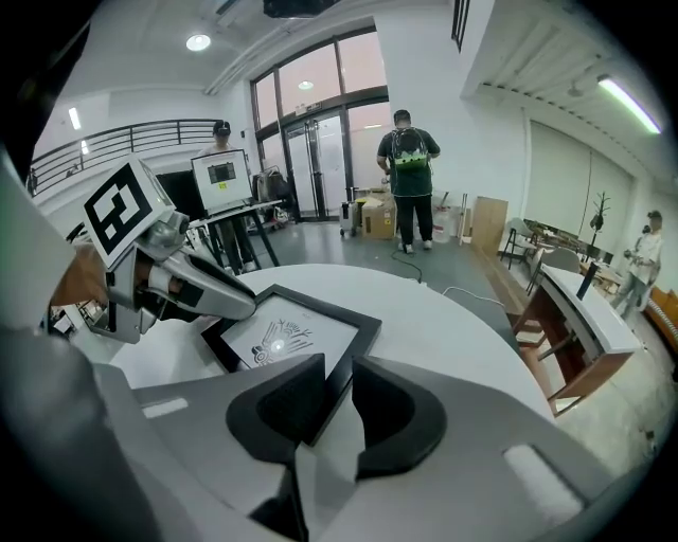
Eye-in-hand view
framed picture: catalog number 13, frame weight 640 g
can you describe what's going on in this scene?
a gripper is held over a round white table with a black-framed picture on it, and another device with a black and white marker cube is reaching in from the left. behind the table is a bright indoor room with glass doors, and a few people are standing around. there are boxes and other furniture further back.
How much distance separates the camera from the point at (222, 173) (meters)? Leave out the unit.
0.95
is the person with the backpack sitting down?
no, they're standing up.
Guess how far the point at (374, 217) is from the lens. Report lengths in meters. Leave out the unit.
2.36
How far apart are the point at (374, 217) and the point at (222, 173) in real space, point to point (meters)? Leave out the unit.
2.02
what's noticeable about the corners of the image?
they're dark, like a fisheye view
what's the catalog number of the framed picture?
number 13
